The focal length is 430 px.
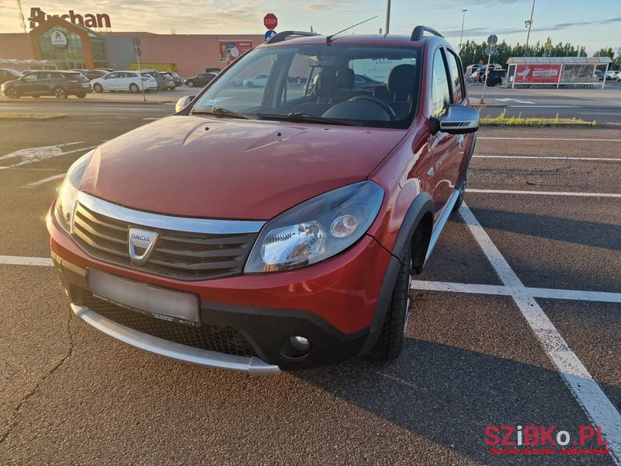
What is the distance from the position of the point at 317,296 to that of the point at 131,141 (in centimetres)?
157

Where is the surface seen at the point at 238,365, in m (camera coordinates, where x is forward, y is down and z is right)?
(1.83, 0.57, -0.31)

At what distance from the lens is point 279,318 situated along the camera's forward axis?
5.67 feet

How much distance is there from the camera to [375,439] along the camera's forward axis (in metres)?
1.91

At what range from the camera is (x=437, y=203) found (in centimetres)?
296

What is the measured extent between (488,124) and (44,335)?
12170 mm

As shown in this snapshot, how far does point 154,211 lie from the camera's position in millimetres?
1830

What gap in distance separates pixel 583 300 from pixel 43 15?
60017mm

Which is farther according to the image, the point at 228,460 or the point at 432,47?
the point at 432,47

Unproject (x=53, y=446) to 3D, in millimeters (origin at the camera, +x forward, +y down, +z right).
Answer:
(1858, 926, -1114)

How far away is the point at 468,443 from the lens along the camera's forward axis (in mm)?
1883

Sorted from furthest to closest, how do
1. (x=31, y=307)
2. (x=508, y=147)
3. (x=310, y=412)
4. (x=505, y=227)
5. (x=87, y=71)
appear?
1. (x=87, y=71)
2. (x=508, y=147)
3. (x=505, y=227)
4. (x=31, y=307)
5. (x=310, y=412)

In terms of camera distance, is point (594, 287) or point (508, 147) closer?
point (594, 287)

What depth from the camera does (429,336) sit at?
8.63 ft

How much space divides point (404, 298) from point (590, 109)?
1912 cm

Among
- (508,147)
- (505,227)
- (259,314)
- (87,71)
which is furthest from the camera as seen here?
(87,71)

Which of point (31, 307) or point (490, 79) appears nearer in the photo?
point (31, 307)

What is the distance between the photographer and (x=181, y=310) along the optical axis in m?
1.81

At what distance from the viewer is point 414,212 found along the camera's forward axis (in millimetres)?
2184

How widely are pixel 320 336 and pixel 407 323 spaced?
1.14 meters

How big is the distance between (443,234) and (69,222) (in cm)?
331

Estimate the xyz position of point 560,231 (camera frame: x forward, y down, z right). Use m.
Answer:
(4.37, -0.01, 2.55)

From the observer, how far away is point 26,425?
1970mm
